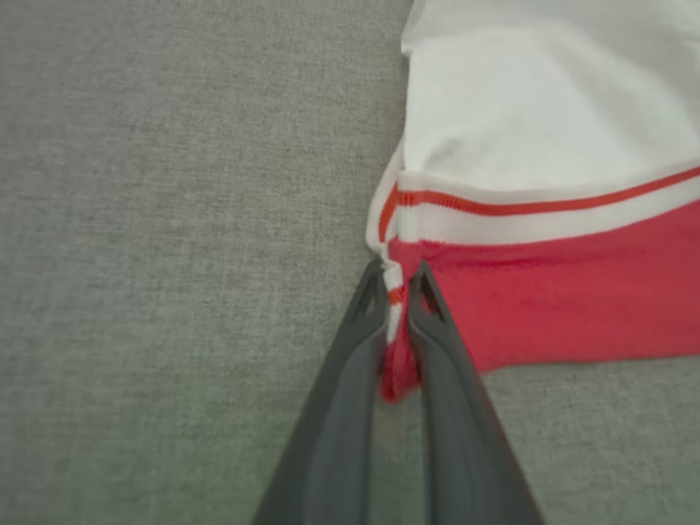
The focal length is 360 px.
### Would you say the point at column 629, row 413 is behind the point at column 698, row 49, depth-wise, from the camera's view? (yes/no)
No.

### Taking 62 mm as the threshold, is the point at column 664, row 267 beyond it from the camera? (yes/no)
Yes.

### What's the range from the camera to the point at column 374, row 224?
108 mm.

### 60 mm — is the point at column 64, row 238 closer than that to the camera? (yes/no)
No.

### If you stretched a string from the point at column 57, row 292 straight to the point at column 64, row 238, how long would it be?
16 mm.

